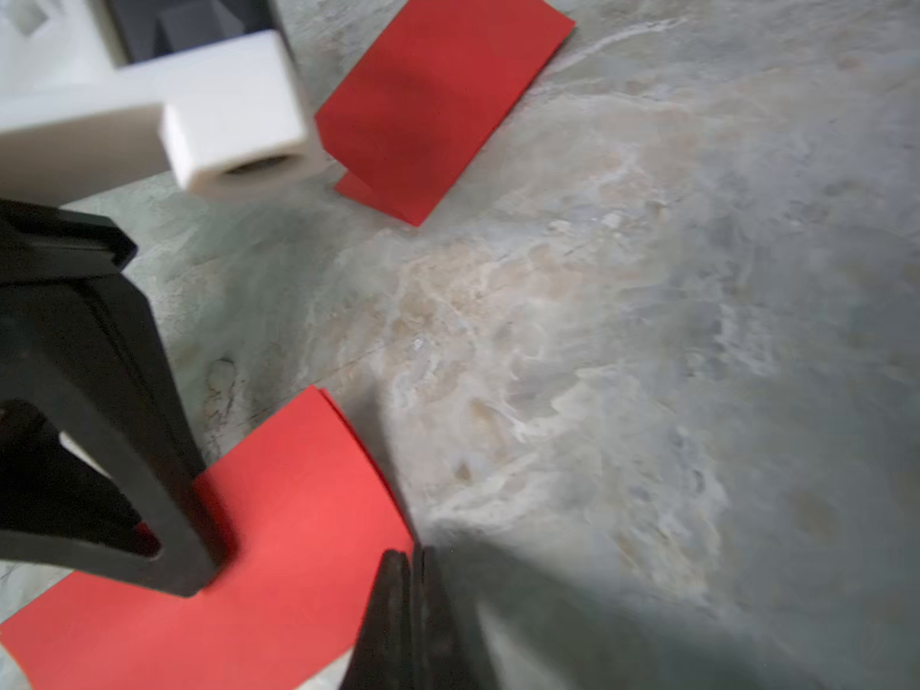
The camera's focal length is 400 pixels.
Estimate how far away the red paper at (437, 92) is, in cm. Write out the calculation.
True size ≈ 5.8 cm
Opposite edges: (374, 43), (490, 133)
Size in pixels = √((490 − 374)² + (133 − 43)²) = 147 px
Depth = focal length × true size ÷ size in pixels = 400 × 5.8 ÷ 147 = 15.8 cm
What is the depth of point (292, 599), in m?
0.104
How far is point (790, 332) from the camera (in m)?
0.092
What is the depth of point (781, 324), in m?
0.094
